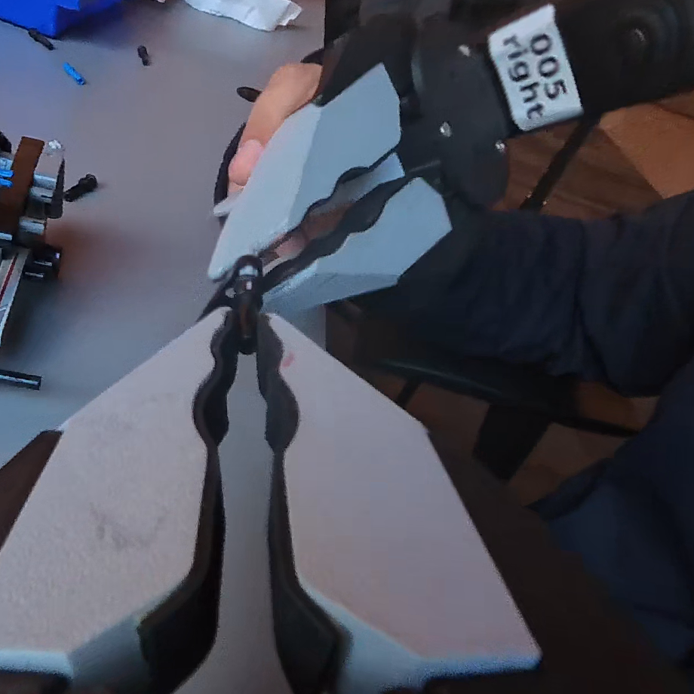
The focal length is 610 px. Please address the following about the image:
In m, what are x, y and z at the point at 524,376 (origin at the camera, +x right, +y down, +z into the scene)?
(0.123, 0.026, 0.478)

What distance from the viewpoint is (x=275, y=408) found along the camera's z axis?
106 millimetres

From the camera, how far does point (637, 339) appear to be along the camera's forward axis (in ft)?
1.326

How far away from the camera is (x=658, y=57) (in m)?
0.216

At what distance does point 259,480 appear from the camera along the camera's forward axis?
220 mm

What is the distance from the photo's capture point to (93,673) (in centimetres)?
5.8

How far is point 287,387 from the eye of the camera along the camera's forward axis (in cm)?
10.5

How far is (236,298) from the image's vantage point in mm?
158

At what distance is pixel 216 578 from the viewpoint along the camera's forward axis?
0.076m

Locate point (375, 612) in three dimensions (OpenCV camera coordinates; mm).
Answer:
(2, 30, 68)

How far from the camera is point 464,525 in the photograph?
82mm
